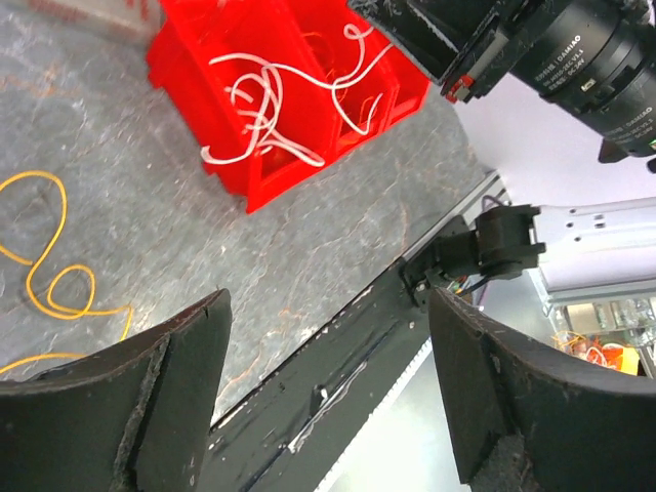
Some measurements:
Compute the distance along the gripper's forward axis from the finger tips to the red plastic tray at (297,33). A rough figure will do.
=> ~33 centimetres
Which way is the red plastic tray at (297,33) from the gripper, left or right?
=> Left
